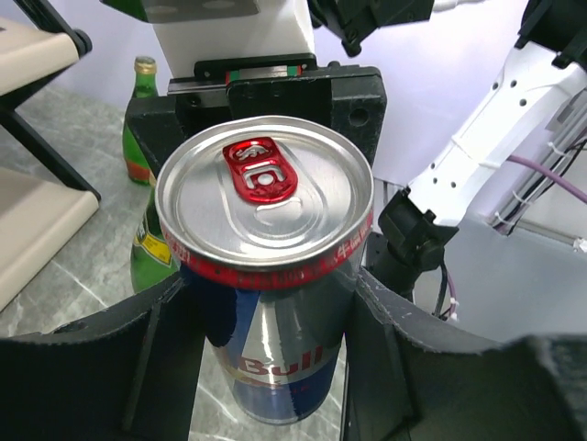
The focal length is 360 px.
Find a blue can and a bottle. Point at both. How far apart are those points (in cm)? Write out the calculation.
Blue can: at (263, 199), depth ≈ 8.4 cm
Bottle: at (145, 66), depth ≈ 46.7 cm
Difference across the image ≈ 27.3 cm
Depth difference = 46.7 - 8.4 = 38.3 cm
Distance = √(difference across the image² + depth difference²) = √(27.3² + 38.3²) = 47.0 cm
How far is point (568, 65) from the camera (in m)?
0.315
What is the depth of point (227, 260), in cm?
7.5
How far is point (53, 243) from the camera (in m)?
0.423
